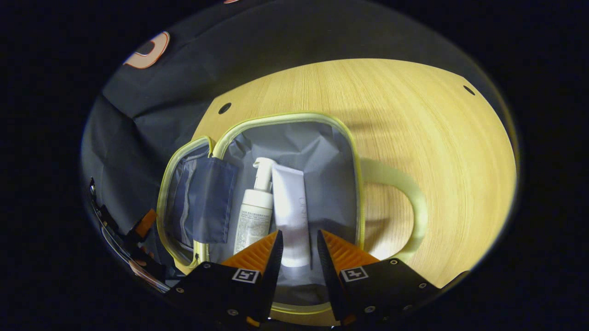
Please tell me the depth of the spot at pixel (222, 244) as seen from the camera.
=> Roughly 0.199 m.
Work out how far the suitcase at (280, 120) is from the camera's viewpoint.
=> Roughly 0.196 m.
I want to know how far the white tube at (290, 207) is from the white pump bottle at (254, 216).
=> Roughly 0.049 m.
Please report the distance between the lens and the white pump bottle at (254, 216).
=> Roughly 0.176 m.
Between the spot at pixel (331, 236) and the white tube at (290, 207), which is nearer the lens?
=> The spot at pixel (331, 236).
